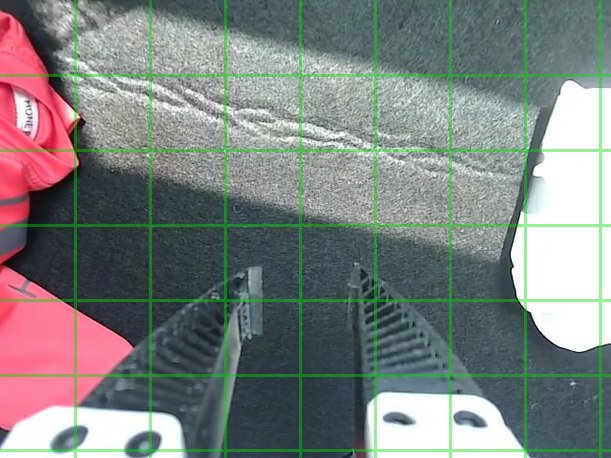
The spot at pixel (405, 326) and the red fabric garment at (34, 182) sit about seven inches from each other.
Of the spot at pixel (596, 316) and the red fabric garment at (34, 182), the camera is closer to the red fabric garment at (34, 182).
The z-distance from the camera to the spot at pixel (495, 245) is ten inches.
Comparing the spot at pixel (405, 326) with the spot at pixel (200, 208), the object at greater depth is the spot at pixel (200, 208).
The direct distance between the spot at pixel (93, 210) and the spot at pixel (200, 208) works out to two inches.
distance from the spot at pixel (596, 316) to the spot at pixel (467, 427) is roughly nine inches
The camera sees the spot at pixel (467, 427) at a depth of three inches.
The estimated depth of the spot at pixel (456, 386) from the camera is three inches.
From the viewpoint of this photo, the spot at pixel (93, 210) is nine inches away.
